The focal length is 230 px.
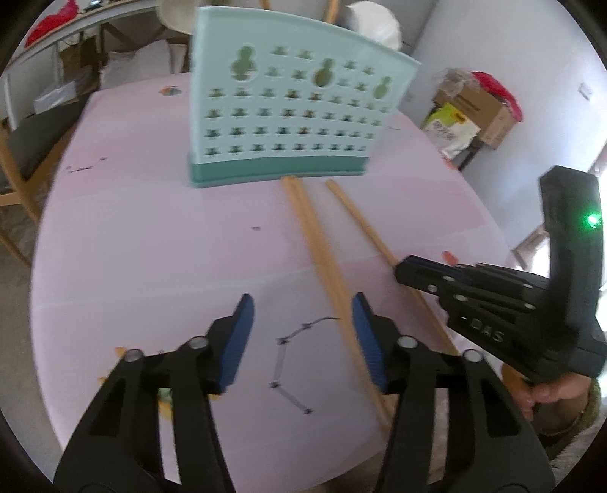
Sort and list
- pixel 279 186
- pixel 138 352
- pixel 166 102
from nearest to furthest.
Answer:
pixel 138 352, pixel 279 186, pixel 166 102

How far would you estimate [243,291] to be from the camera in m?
0.143

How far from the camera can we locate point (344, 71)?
0.141 meters

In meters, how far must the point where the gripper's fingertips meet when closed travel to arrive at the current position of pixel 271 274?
0.036

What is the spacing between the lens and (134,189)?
0.160 m

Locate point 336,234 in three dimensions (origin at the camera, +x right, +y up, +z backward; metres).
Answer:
(0.026, 0.006, -0.193)

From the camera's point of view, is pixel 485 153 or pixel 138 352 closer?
pixel 138 352

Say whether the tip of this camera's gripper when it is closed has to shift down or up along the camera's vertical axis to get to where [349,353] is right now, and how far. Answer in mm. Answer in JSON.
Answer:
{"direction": "down", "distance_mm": 38}

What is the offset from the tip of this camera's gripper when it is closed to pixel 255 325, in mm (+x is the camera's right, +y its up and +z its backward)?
(-29, -16, -2)

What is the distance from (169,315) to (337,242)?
5.31 inches

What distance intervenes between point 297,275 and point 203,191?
0.345 feet

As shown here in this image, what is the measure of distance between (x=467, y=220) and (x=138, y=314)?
39.0 centimetres

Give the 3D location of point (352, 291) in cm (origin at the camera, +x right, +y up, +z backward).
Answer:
(3.4, -3.6, -16.5)

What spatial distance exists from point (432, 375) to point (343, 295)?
10.4cm

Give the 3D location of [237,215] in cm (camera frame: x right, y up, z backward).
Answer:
(-5.2, 2.0, -17.6)

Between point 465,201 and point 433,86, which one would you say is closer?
point 465,201

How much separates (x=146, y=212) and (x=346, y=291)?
0.165 m

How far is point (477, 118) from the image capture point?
2.994ft

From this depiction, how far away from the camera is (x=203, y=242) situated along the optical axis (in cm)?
15.4

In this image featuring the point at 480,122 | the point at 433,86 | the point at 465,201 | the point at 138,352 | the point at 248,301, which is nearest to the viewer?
the point at 138,352

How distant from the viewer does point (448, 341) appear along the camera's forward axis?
159mm

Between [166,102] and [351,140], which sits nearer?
[351,140]

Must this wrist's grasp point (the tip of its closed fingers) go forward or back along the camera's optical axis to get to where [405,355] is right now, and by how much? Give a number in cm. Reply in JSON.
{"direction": "back", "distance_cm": 6.0}

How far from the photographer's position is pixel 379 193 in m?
0.247

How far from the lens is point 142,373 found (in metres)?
0.054

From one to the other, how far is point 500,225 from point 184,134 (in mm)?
1777

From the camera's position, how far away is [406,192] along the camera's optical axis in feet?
0.871
